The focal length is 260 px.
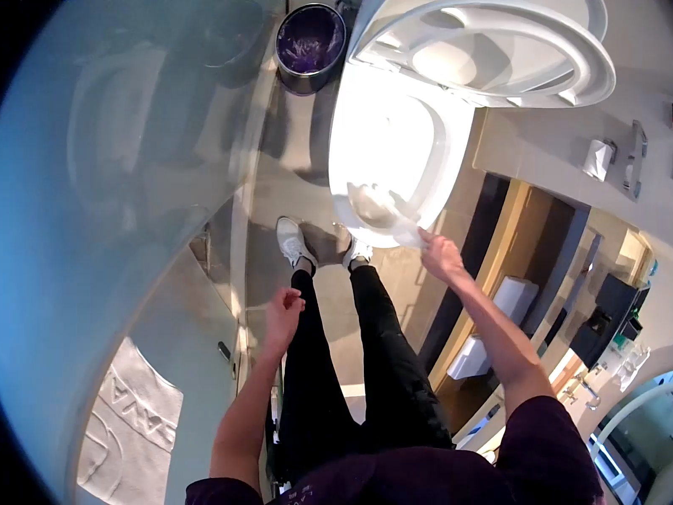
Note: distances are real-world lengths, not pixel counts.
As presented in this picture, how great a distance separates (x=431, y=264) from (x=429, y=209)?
0.26 metres

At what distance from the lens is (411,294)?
50.34 inches

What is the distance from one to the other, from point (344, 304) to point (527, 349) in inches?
40.35

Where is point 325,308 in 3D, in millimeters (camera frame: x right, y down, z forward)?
(-57, 279, 1285)

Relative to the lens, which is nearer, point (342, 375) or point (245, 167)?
point (245, 167)

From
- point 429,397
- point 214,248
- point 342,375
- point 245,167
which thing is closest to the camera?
point 429,397

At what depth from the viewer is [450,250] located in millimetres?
465

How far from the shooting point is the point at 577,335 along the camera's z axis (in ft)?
1.48

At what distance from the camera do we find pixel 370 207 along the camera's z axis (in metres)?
0.71

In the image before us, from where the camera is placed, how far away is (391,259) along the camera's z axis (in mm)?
1156

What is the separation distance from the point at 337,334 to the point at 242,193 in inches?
33.42

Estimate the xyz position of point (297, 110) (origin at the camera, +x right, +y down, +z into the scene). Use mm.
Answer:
(-154, -511, 833)

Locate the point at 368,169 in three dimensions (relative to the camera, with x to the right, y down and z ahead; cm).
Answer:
(9.5, -26.2, 78.2)

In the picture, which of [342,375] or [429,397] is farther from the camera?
[342,375]

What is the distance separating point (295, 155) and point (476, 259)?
96.4 cm

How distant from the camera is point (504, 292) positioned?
95.4cm

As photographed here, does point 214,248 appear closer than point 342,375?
Yes

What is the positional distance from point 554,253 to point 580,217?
24.7cm

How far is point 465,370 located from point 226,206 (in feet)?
4.39

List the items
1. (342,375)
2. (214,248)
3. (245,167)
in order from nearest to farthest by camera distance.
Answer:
1. (245,167)
2. (214,248)
3. (342,375)

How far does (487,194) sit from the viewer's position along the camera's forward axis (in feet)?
3.55

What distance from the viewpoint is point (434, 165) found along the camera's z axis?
67.3cm

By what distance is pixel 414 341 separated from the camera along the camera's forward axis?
1.44 m
